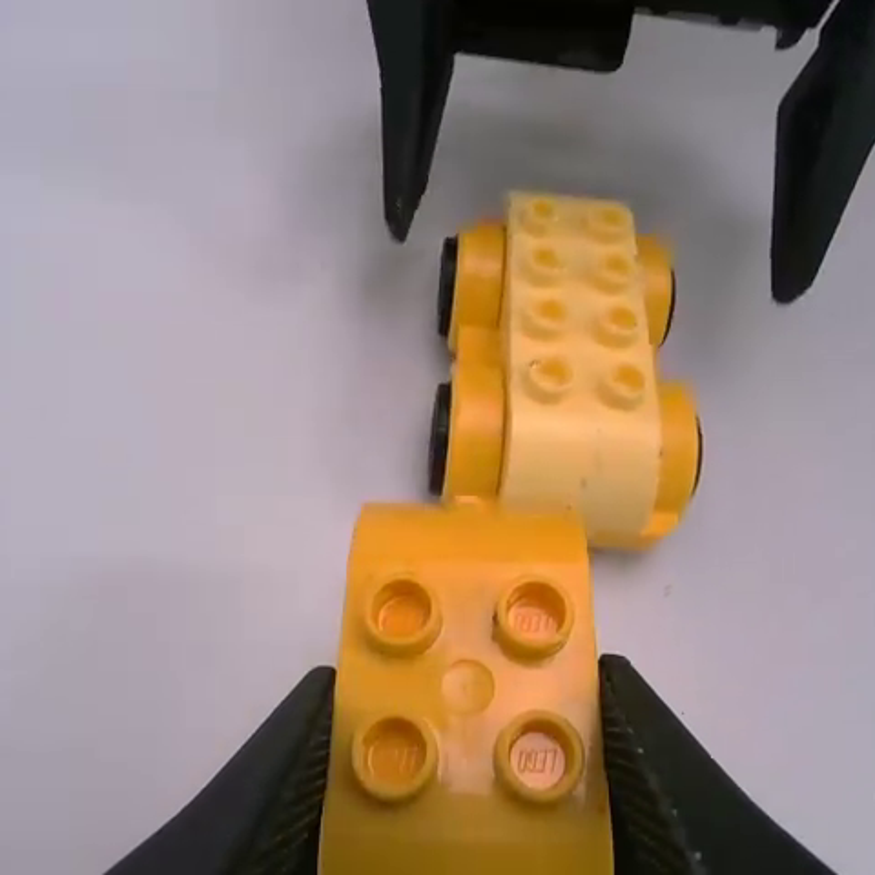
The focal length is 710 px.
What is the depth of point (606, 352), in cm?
15.6
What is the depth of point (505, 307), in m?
0.168
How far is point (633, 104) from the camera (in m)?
0.269
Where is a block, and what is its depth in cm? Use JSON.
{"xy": [467, 737], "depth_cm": 8.3}
